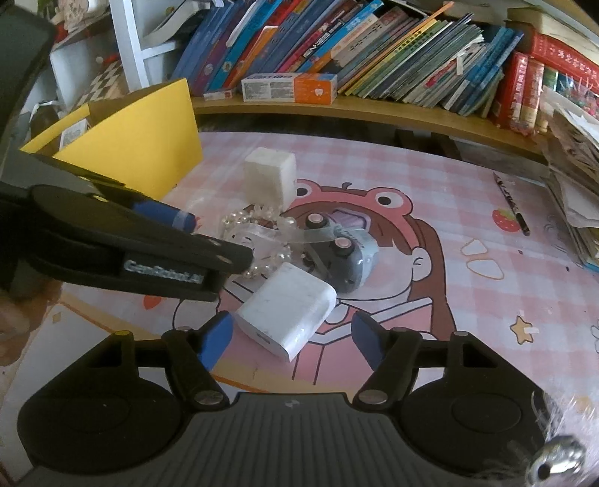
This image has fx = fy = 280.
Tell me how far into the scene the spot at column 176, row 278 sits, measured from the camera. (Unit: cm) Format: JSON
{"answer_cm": 10.2}

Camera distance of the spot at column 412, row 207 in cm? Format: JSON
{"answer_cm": 26.3}

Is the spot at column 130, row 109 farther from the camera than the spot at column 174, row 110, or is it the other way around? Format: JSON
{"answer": "spot at column 174, row 110"}

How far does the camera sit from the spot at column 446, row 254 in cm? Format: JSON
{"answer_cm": 21.7}

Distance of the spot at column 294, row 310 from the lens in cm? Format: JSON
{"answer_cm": 16.3}

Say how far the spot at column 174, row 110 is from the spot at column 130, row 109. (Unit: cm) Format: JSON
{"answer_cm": 6.8}

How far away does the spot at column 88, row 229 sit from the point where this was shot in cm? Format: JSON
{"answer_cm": 7.4}

